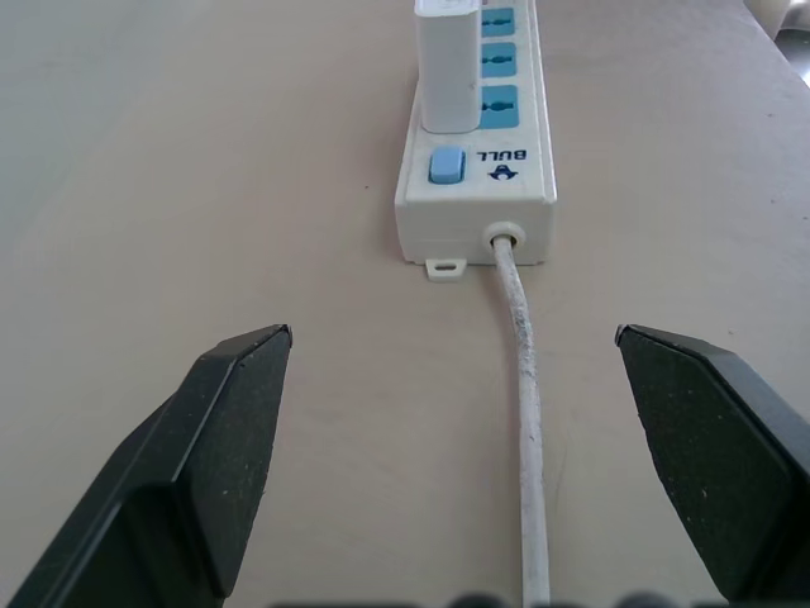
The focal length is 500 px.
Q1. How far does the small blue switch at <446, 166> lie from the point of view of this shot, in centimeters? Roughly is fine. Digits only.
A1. 19

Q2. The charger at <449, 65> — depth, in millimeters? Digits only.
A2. 181

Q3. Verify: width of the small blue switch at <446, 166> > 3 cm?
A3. no

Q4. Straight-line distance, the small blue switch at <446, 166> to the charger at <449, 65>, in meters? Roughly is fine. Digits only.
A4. 0.04

